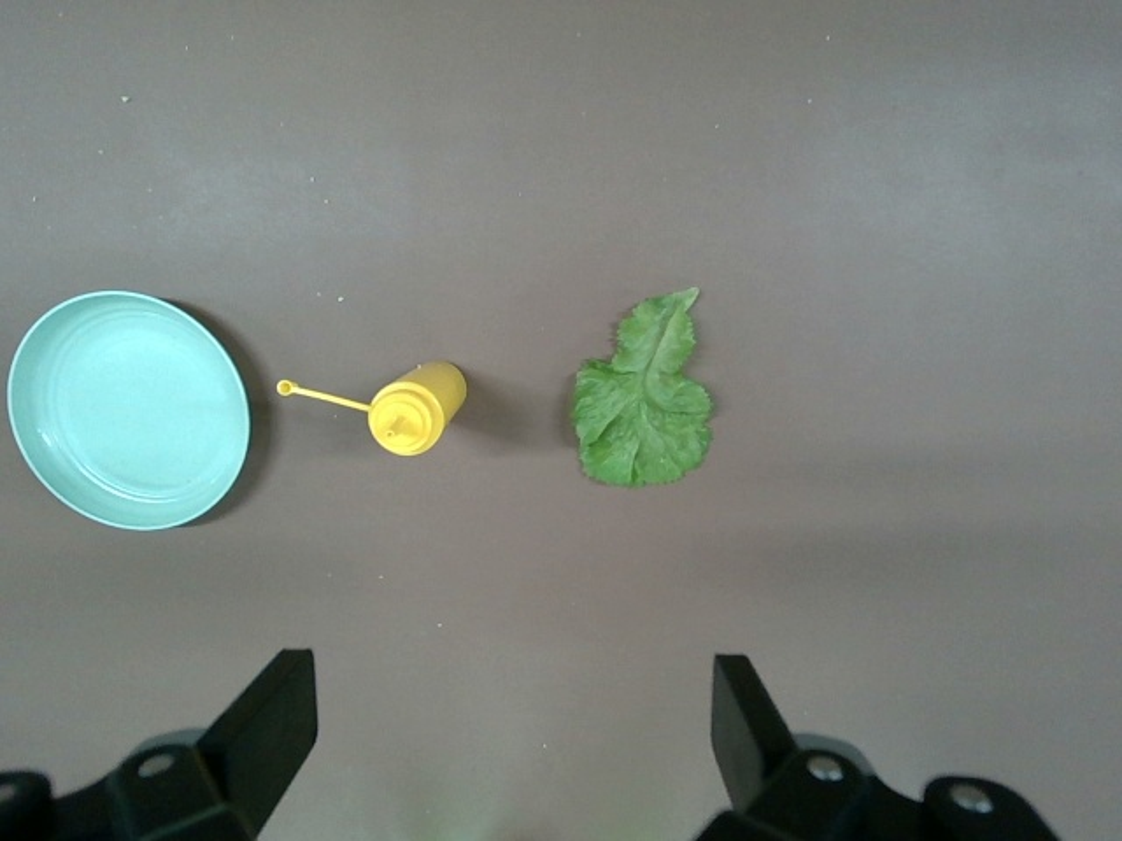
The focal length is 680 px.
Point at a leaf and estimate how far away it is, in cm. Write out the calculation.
Position in the image: (640, 416)
Edge pixels: (631, 316), (650, 483)
Apparent size = sqrt((650 - 631)^2 + (483 - 316)^2) = 168 px
Real size ≈ 14.0 cm
Distance = focal length * real size / apparent size = 680 * 14.0 / 168 = 56.7 cm
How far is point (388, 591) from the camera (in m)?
0.600
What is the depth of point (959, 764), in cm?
61.9
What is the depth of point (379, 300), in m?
0.552
